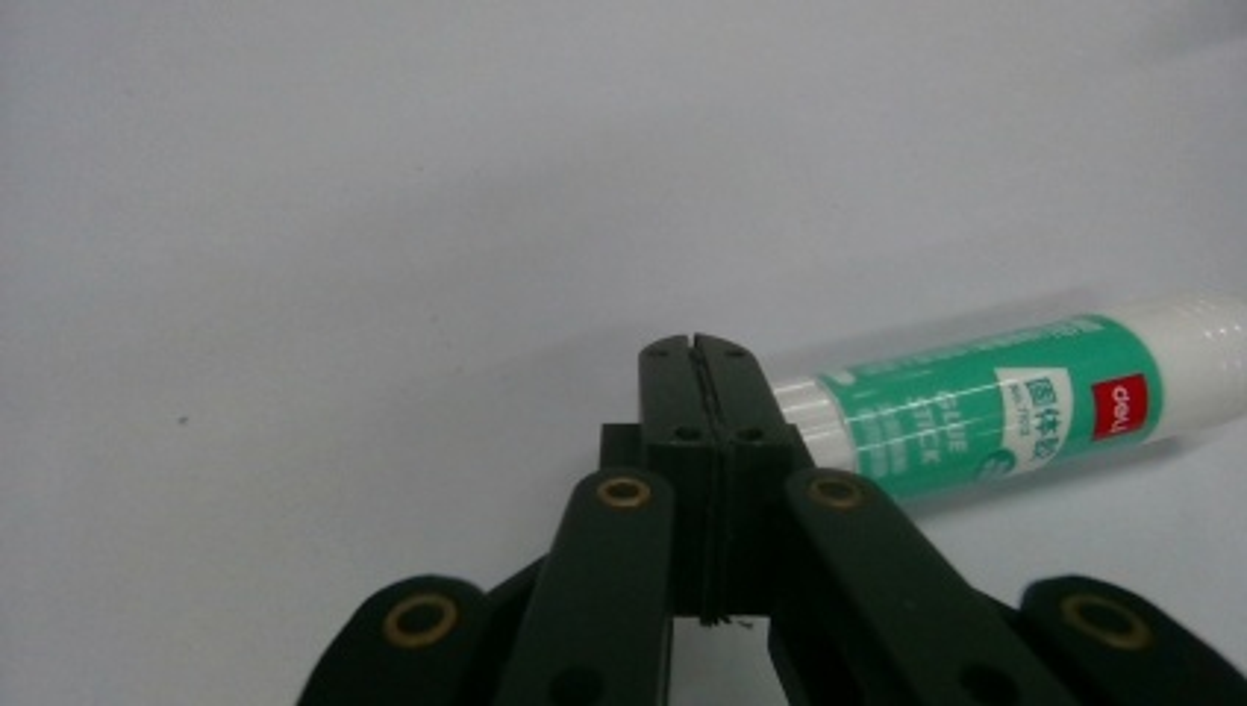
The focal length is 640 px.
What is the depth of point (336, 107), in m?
0.158
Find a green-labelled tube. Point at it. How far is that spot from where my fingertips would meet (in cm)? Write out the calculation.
Where the fingertips would meet: at (678, 395), depth ≈ 11.4 cm
Green-labelled tube: at (1013, 413), depth ≈ 10.5 cm
Ahead = object depth − fingertip depth = 10.5 − 11.4 = -0.9 cm
Right of the fingertips ≈ 5.5 cm
Down from the fingertips ≈ 0.2 cm
Straight-line distance = √(ahead² + right² + down²) = √((-0.9)² + 5.5² + 0.2²) = 5.6 cm
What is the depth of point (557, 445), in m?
0.123
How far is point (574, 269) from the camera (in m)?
0.141
